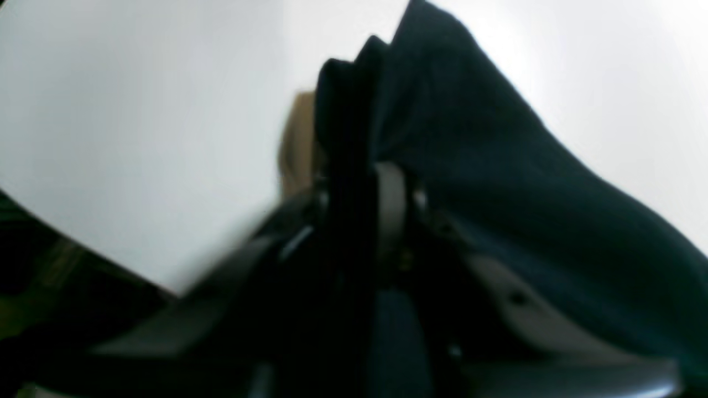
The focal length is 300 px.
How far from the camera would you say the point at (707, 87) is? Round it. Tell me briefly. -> The point at (707, 87) appears at a camera distance of 15 cm.
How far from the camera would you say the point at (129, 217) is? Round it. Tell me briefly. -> The point at (129, 217) appears at a camera distance of 10 cm.
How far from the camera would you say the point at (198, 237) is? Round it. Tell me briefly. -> The point at (198, 237) appears at a camera distance of 10 cm.
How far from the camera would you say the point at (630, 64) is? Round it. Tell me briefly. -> The point at (630, 64) appears at a camera distance of 14 cm.
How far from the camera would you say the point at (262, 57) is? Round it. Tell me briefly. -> The point at (262, 57) appears at a camera distance of 11 cm.
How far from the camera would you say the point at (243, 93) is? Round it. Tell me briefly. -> The point at (243, 93) appears at a camera distance of 11 cm.
